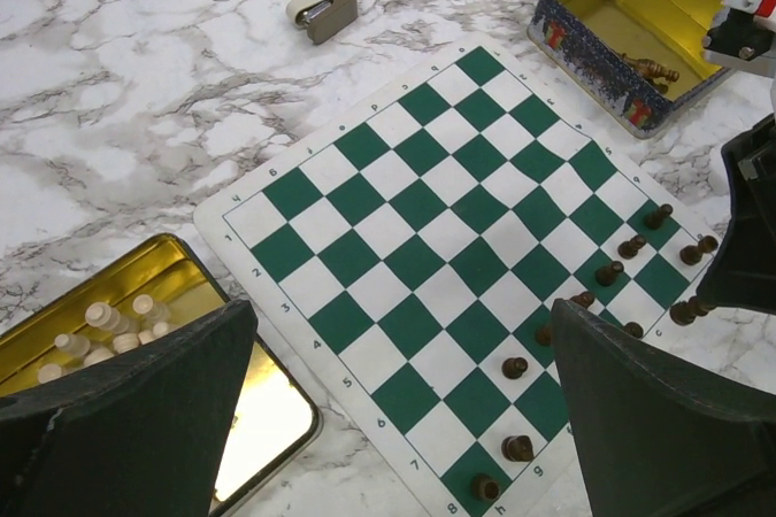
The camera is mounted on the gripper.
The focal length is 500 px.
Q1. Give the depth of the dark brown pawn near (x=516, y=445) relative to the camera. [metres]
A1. roughly 0.325 m

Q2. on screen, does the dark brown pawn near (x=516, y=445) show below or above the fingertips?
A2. below

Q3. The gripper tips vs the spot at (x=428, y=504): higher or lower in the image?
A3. higher

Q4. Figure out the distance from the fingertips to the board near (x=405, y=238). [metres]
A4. roughly 0.259 m

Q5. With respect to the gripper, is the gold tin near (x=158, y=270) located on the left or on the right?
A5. left

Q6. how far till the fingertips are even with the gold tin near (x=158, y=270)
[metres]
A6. roughly 0.136 m

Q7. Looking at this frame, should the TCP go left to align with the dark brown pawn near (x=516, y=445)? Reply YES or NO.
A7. NO

